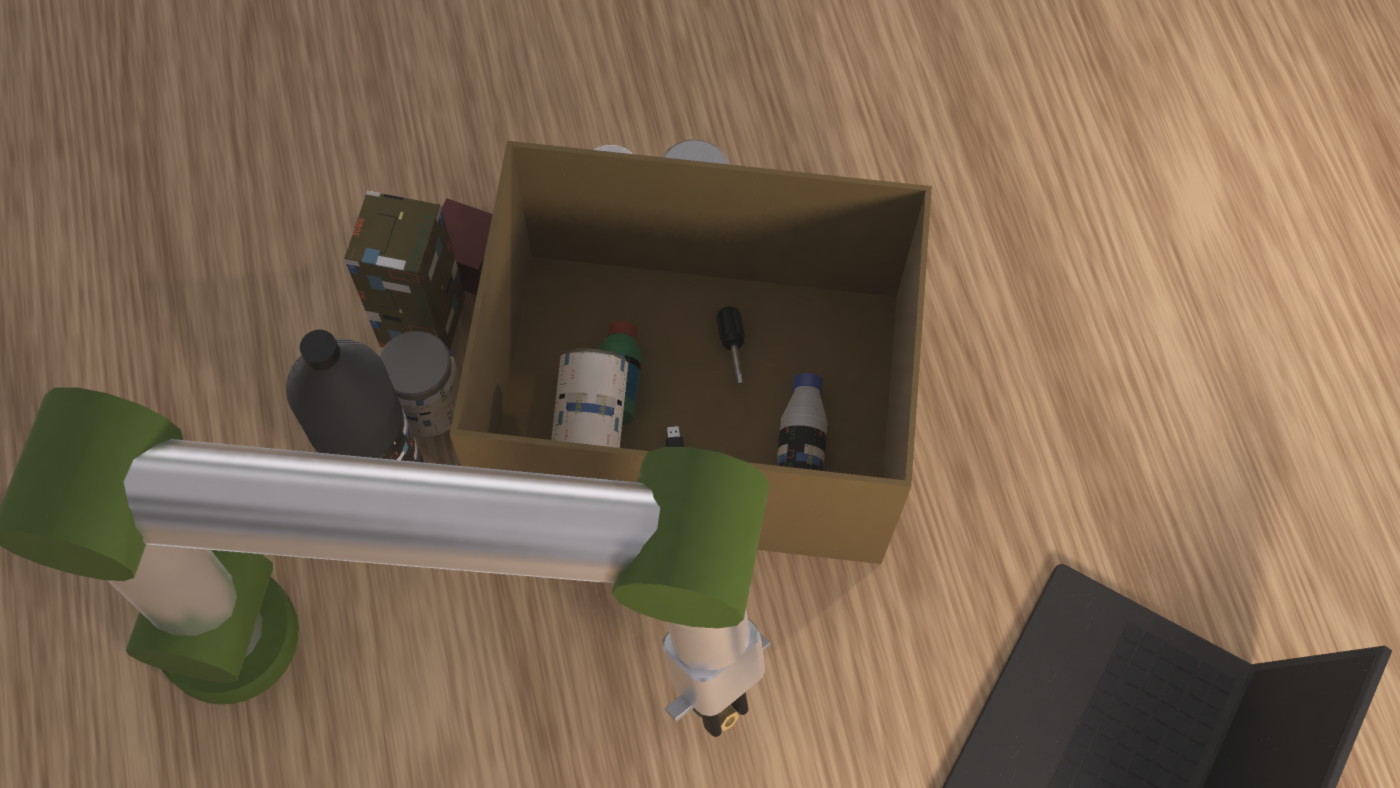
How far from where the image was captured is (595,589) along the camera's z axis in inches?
60.70

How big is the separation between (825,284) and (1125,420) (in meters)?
0.34

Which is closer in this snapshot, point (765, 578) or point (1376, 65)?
point (765, 578)

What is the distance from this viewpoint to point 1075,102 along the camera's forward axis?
5.818 ft

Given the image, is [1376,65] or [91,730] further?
[1376,65]

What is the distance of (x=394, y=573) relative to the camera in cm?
154.6

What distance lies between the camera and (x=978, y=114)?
176.5 cm

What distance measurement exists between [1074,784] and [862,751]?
0.643ft

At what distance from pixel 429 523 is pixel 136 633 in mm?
411

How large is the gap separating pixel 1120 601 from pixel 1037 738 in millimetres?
161

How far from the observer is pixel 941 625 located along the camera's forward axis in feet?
5.02

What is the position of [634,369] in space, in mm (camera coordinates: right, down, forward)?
(-66, -25, 1591)

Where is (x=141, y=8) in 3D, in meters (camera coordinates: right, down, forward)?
(-0.639, -0.441, 1.810)

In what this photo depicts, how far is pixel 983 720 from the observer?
4.866 ft

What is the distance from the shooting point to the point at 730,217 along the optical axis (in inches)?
61.38

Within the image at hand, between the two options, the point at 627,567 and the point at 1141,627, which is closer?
the point at 627,567

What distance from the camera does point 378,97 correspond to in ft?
5.79
